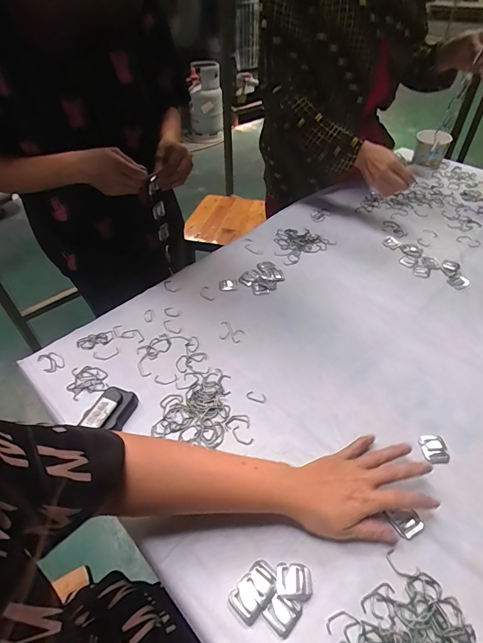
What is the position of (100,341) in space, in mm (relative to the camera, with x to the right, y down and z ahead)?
(-235, 32, 605)

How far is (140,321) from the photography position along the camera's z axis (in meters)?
0.636

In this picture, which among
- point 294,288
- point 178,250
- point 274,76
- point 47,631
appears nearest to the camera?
point 47,631

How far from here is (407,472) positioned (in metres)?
0.411

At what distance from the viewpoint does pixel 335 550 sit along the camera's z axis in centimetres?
38.9

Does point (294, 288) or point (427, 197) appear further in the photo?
point (427, 197)

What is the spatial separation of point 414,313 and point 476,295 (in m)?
0.134

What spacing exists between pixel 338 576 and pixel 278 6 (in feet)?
3.237

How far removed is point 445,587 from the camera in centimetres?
36.5

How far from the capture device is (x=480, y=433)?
18.99 inches

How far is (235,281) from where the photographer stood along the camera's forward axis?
2.333 ft

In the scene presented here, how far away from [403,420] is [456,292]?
323 millimetres

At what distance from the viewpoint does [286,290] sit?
2.301ft

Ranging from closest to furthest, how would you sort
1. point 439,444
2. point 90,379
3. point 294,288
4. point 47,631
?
point 47,631, point 439,444, point 90,379, point 294,288

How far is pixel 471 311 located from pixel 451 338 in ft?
0.286

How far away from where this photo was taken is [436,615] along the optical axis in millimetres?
348

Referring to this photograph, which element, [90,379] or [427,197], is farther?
[427,197]

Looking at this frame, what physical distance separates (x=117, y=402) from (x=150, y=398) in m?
0.048

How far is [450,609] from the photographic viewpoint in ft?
1.153

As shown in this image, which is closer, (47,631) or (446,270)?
(47,631)

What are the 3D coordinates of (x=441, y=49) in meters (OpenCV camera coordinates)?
(0.443, -0.603, 0.806)

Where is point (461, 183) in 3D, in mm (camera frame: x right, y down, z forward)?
(620, -391, 1026)

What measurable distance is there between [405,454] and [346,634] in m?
0.192
